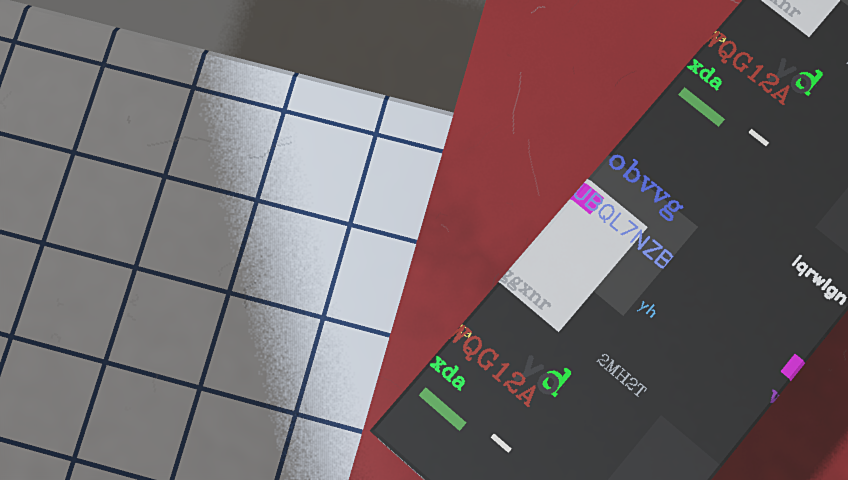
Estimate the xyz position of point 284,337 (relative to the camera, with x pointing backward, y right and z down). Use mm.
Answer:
(-373, -43, 30)

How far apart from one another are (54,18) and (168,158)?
0.062m

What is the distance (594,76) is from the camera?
387mm

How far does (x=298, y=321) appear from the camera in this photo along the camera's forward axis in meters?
0.374

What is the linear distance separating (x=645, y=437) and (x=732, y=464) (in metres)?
0.107

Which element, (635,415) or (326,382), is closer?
(635,415)

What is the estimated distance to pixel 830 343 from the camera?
36.9cm

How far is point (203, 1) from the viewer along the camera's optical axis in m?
1.320

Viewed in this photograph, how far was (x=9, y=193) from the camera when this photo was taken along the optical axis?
383mm

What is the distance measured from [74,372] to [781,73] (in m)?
0.225

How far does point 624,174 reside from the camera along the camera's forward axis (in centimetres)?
27.9

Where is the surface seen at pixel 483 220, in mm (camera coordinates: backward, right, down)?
(-378, 19, -6)

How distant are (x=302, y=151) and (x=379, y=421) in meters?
0.138

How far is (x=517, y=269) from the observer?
0.902 ft

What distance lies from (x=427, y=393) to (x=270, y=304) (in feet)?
0.383

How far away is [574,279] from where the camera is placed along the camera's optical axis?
0.274m

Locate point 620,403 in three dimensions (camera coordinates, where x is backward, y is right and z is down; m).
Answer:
(-0.269, 0.044, 0.036)

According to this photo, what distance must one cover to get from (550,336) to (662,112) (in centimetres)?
5.9

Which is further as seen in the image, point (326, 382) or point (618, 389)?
point (326, 382)

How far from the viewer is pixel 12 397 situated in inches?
14.55
